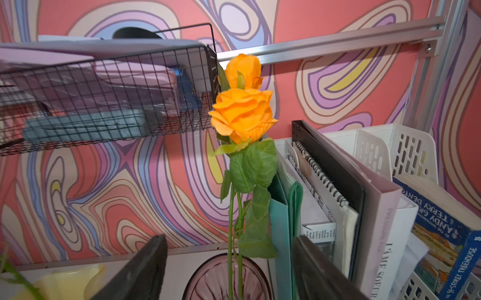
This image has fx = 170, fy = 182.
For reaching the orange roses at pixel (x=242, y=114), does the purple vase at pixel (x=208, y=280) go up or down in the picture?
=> Up
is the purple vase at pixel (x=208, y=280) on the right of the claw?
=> Nope
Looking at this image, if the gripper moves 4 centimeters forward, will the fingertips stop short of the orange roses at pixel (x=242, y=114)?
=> Yep
